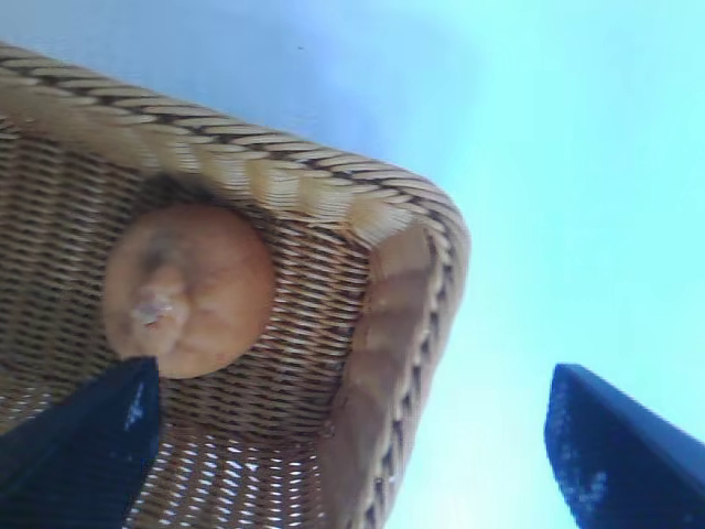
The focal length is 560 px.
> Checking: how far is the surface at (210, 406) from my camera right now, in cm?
~30.8 cm
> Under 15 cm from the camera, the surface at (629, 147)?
no
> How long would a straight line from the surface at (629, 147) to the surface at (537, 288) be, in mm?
~93 mm
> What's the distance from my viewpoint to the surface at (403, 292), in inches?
~10.2 in
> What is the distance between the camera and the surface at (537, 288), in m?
~0.317 m
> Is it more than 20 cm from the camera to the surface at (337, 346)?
yes
